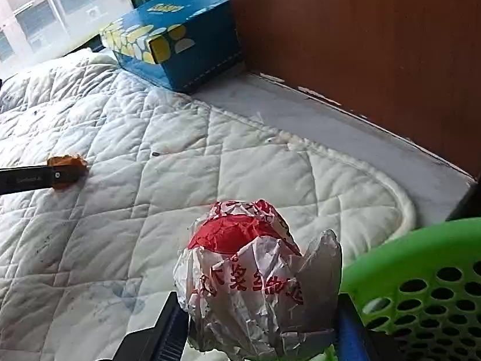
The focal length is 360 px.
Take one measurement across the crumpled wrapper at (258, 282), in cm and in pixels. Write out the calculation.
Actual span ≈ 5.4 cm
Edge pixels: (175, 286), (341, 280)
Span in pixels = √((341 - 175)² + (286 - 280)²) = 166 px
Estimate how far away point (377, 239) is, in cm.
22.6
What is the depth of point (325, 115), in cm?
33.4
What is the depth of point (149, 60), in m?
0.383
